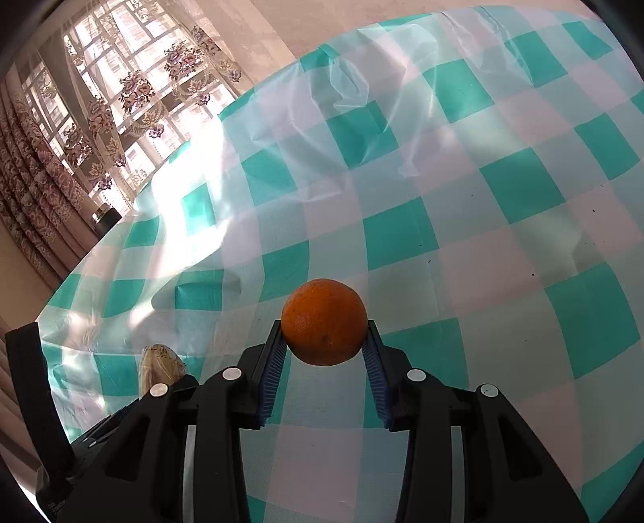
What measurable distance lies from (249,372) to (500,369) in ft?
0.37

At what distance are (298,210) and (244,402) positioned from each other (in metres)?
0.21

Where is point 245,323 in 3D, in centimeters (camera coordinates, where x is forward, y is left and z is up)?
(22.1, 7.3, -5.3)

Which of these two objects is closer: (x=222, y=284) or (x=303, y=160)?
(x=303, y=160)

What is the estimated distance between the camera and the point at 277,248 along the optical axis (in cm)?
25.3

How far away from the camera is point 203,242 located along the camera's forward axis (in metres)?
0.28

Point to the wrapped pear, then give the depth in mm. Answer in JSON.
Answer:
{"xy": [160, 364], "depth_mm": 158}

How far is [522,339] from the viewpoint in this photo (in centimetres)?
9.1

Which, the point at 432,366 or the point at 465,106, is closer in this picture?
the point at 432,366

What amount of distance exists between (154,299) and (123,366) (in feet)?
0.31

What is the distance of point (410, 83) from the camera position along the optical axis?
169 millimetres

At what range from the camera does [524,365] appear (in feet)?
0.27

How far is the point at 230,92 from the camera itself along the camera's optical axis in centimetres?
81.9

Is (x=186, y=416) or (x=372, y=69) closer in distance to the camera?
(x=186, y=416)

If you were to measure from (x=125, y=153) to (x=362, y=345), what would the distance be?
104.1 cm

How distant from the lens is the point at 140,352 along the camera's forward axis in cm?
21.1

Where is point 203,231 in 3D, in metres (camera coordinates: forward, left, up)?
(0.285, 0.150, 0.044)

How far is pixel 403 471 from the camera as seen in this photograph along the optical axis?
82 millimetres
